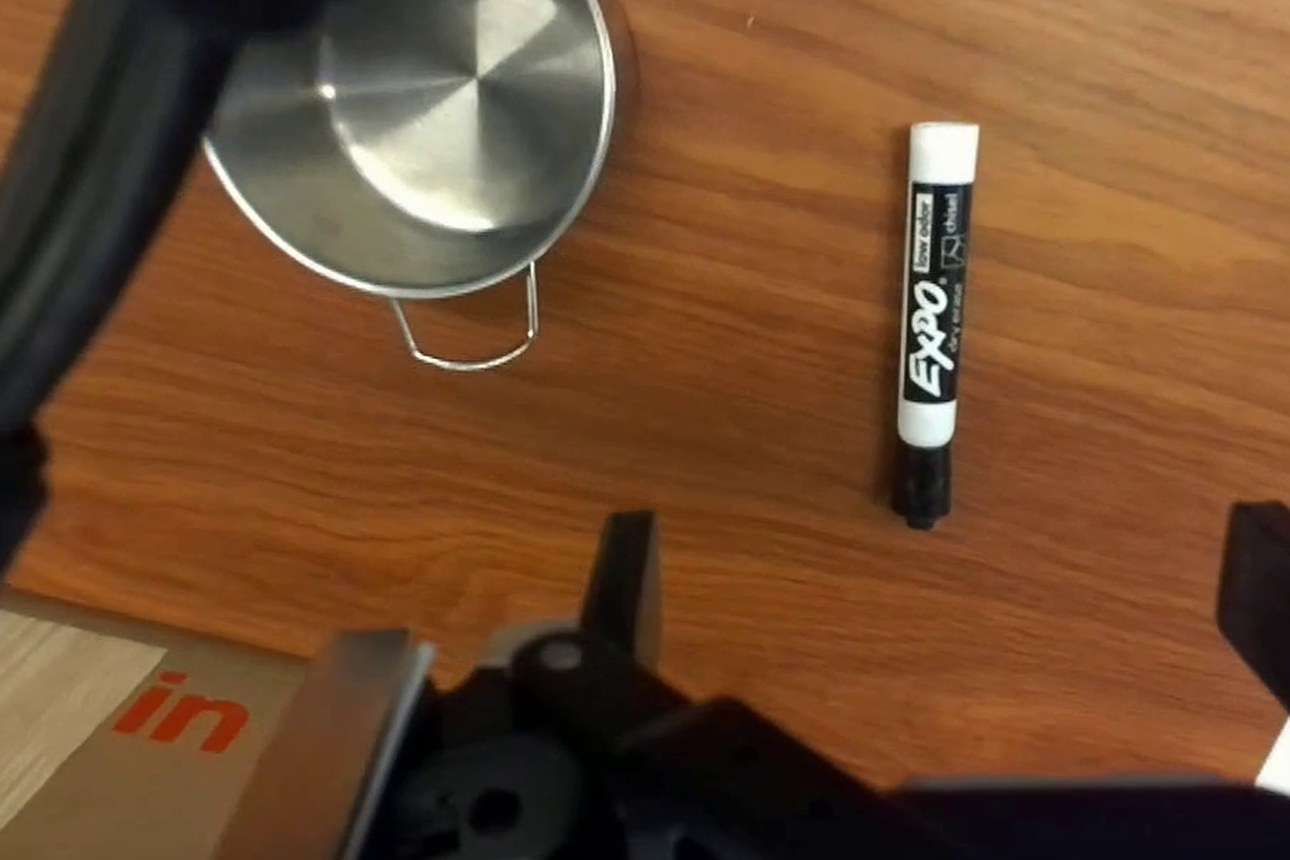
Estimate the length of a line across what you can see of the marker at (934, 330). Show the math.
Actual span ~ 12.0 cm
Opposite edges: (924, 529), (945, 122)
Span in pixels = sqrt((945 - 924)**2 + (529 - 122)**2) = 408 px
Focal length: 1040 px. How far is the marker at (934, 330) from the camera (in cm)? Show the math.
Distance from the camera = focal length * actual span / span in pixels = 1040 * 12.0 / 408 = 30.6 cm
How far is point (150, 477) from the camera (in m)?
0.334
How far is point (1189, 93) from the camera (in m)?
0.293
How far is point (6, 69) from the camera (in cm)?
29.5
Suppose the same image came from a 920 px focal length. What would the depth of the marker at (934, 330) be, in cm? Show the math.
Distance from the camera = focal length * actual span / span in pixels = 920 * 12.0 / 408 = 27.1 cm
